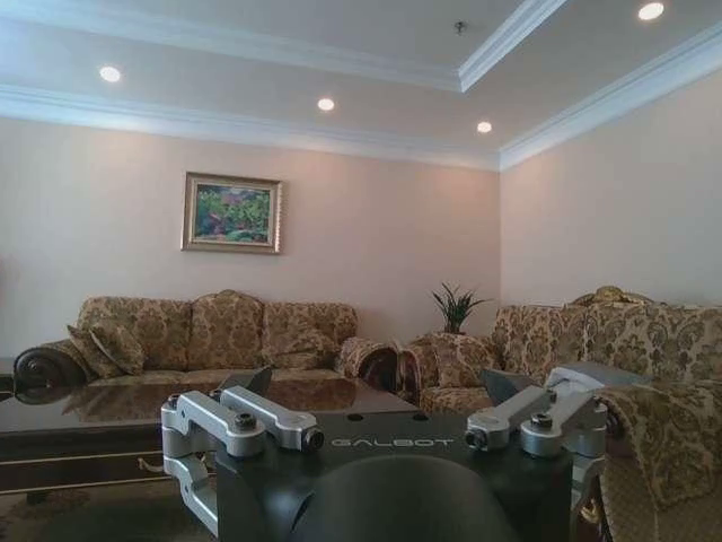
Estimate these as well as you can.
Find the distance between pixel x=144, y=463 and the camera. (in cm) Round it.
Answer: 153 centimetres
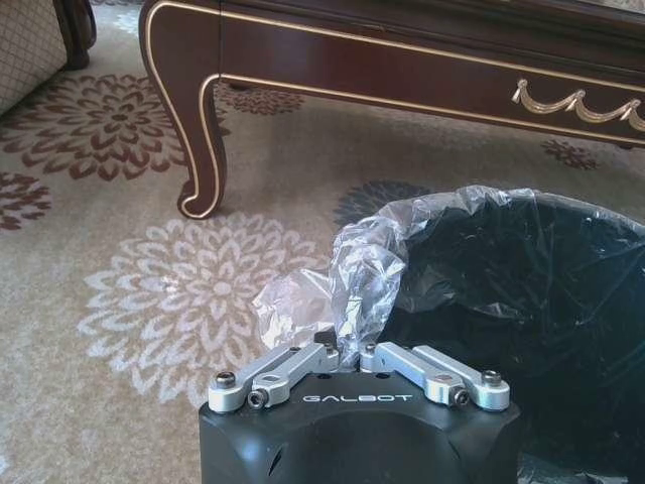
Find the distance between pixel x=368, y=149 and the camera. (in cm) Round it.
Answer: 121 centimetres
